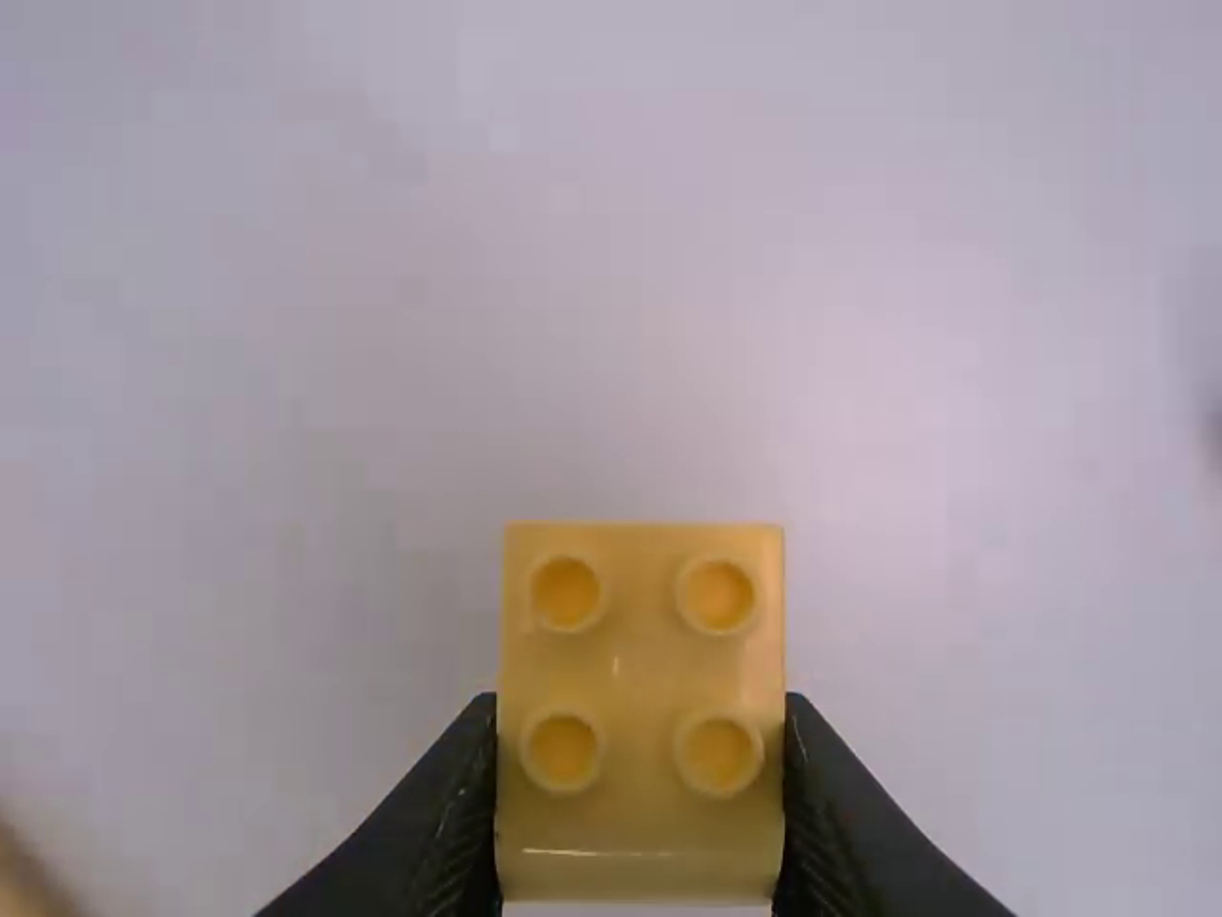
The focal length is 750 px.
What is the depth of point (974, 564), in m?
0.18
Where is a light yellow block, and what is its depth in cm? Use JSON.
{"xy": [642, 631], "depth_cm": 8.3}
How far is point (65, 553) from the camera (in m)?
0.20
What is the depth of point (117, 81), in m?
0.20
